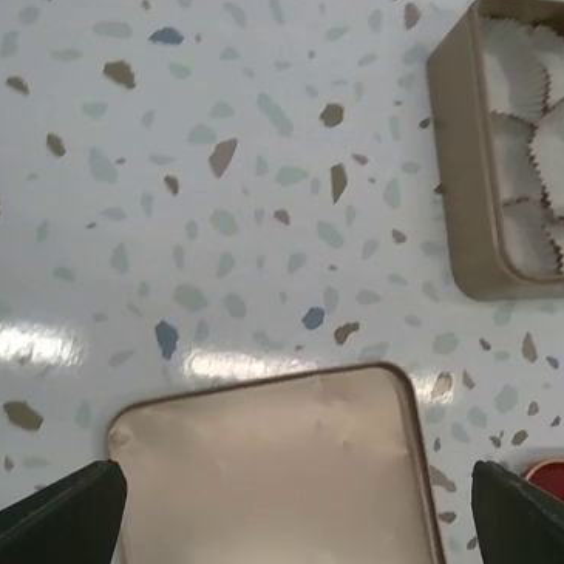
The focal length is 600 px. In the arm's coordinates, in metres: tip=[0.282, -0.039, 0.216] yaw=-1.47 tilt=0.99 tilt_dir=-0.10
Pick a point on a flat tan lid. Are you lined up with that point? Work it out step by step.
Flat tan lid: pixel (289, 536)
Where the gripper would land if lowered vertically: (205, 455)
Gap right in the picture: about 0.051 m
Gap up in the picture: about -0.046 m
Picture right, in the arm's axes = (cos(yaw), sin(yaw)) = (cos(-1.47), sin(-1.47)) = (0.101, -0.995)
Picture up, in the arm's axes = (-sin(yaw), cos(yaw)) = (0.995, 0.101)
Move = gap right * picture right + gap up * picture up = 0.051 * (0.101, -0.995) + (-0.046) * (0.995, 0.101) = (-0.041, -0.055) m
Target = tip + move = (0.282, -0.039) + (-0.041, -0.055) = (0.241, -0.094) m
Length of the move = sqrt((-0.041)^2 + (-0.055)^2) = 0.069 m
Lined up (within 0.02 m)? 0.069 >= 0.02, so no
